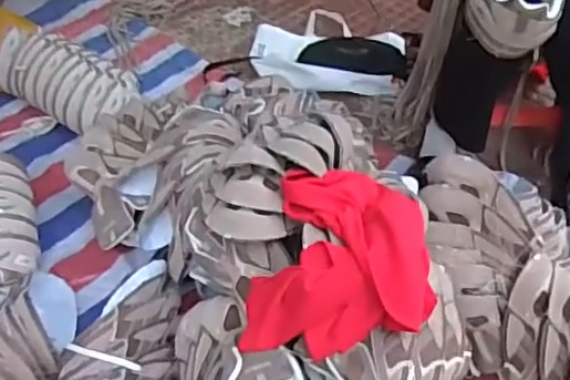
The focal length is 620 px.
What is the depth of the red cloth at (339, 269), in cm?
79.6
